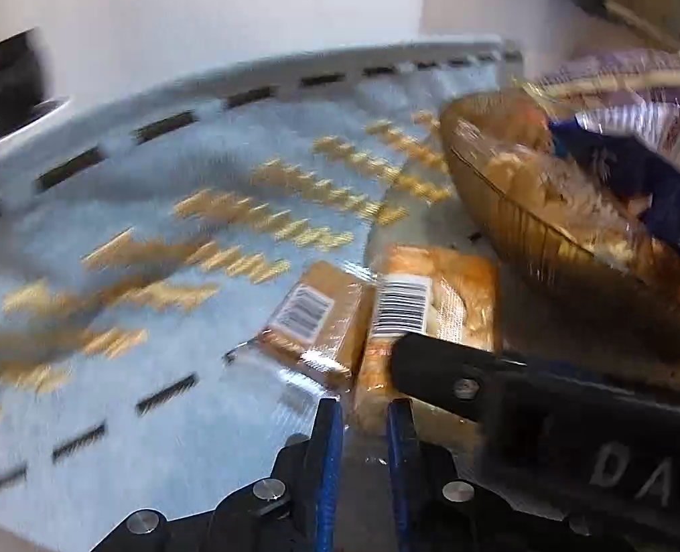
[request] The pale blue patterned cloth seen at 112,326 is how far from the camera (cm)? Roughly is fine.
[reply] The camera is 15 cm from the pale blue patterned cloth seen at 112,326.
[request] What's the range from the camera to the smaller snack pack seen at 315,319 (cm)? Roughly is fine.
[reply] It's roughly 14 cm from the lens.
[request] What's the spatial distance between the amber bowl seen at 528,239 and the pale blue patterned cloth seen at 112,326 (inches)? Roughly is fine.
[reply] Best guess: 6 in.
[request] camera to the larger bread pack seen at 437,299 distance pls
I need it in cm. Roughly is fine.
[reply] Close to 13 cm.
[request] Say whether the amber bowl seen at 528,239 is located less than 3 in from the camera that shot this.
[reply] no
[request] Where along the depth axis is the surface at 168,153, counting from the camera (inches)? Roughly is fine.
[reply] The surface at 168,153 sits about 6 in away.
